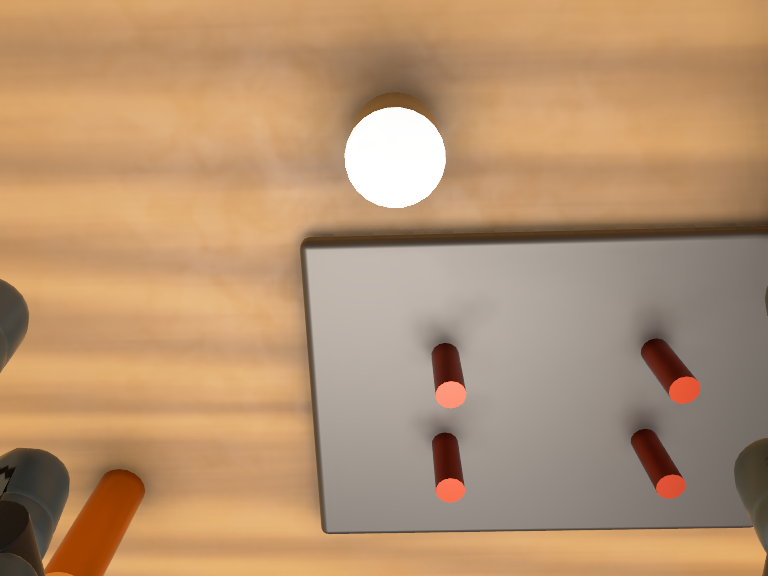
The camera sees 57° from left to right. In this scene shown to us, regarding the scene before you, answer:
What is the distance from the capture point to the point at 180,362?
0.430 meters

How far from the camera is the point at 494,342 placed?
406mm

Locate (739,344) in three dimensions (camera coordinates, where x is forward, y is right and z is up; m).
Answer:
(0.405, 0.203, -0.032)

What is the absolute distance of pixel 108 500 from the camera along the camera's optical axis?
431mm

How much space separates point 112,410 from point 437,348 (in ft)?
0.683

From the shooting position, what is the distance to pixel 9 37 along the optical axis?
1.190 ft

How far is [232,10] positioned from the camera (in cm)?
35.7

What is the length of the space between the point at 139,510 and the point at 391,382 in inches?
7.81

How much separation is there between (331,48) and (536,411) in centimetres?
23.6

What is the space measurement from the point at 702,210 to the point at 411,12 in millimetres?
191

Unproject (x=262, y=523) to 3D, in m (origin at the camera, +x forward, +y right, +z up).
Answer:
(0.474, -0.081, -0.157)

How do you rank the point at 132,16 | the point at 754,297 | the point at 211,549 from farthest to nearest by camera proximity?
1. the point at 211,549
2. the point at 754,297
3. the point at 132,16

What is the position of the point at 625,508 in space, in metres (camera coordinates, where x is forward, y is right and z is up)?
(0.447, 0.152, -0.139)

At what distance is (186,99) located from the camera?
1.224ft

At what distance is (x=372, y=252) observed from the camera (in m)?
0.387

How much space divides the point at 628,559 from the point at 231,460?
0.275 m

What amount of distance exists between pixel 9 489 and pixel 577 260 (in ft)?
1.035

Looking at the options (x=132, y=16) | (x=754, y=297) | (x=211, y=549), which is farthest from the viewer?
(x=211, y=549)

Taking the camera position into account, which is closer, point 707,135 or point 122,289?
point 707,135

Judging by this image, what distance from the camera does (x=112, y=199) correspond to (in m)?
0.393

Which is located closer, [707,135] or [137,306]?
[707,135]

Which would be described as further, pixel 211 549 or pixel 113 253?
pixel 211 549

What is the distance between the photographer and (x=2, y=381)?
437 millimetres
